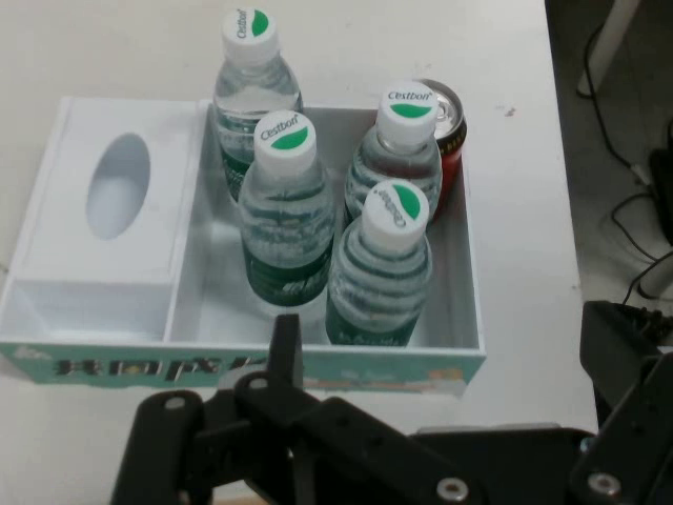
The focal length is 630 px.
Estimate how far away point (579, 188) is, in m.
1.228
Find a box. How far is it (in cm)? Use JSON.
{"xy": [106, 363], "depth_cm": 40.4}
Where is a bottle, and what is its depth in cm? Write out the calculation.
Pixel: (285, 210)
Edge pixels: (239, 208), (335, 208)
Apparent span = 335 - 239 = 96 px
Physical span ≈ 5.7 cm
Distance = focal length · physical span / apparent span = 630 · 5.7 / 96 = 37.4 cm
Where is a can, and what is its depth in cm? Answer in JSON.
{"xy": [451, 117], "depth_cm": 42.9}
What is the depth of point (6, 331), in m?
0.395
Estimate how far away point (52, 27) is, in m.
0.620
